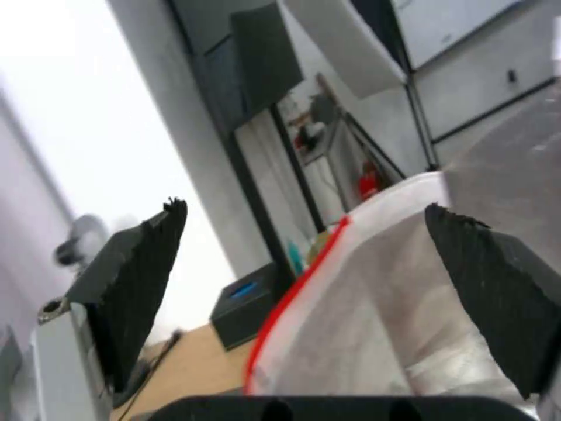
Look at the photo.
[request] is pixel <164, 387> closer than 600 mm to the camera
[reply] no
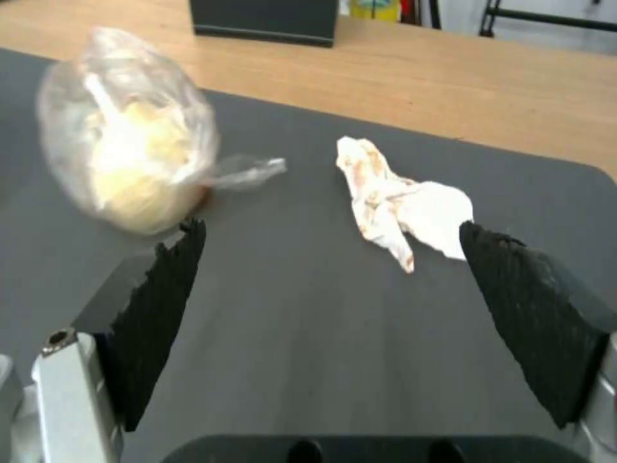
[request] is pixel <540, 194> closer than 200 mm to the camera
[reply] no
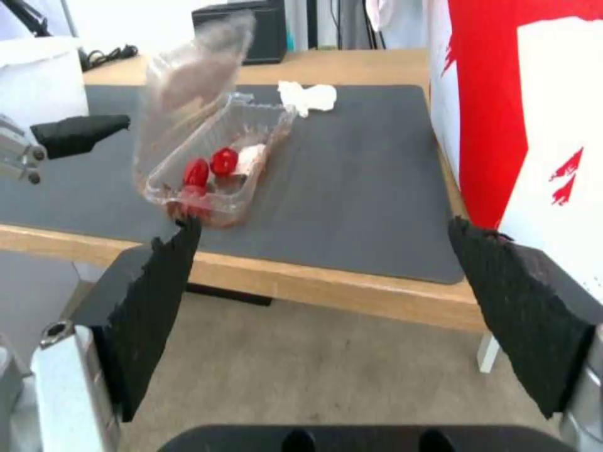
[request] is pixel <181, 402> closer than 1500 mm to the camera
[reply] yes
